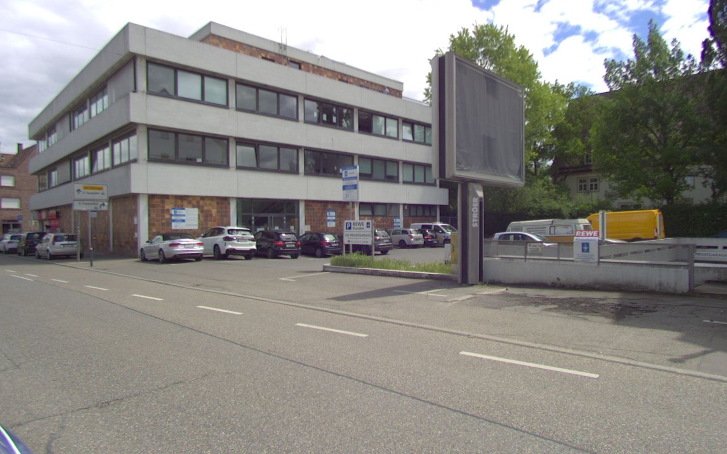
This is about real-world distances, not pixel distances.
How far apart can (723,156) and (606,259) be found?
117 ft

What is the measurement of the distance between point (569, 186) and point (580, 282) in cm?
5359

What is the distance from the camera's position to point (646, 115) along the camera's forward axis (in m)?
32.9

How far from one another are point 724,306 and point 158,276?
49.7 ft

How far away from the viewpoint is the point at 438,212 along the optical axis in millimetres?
43047

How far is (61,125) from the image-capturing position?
38.8 m

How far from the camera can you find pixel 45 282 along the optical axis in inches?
552

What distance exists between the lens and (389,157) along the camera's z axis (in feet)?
123

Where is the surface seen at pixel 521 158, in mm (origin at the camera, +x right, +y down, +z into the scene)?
(4562, -1924, 12895)

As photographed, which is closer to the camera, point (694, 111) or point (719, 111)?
point (694, 111)

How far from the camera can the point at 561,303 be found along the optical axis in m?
8.04

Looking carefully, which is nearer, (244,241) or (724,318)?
(724,318)

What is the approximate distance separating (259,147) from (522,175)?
72.6 ft

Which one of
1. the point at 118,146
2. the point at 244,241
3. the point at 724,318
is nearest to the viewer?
the point at 724,318

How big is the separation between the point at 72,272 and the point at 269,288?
11.0m

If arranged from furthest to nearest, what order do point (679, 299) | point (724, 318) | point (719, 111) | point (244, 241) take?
point (719, 111) > point (244, 241) > point (679, 299) > point (724, 318)

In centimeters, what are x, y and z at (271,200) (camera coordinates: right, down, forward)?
(-617, -175, 3059)

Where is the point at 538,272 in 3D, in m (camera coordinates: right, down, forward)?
(4.17, 1.05, 10.67)

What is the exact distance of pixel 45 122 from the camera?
41.5m

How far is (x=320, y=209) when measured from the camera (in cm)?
3329

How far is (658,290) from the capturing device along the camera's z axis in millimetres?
9039

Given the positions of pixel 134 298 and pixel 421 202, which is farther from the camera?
pixel 421 202

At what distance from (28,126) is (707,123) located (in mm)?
61038
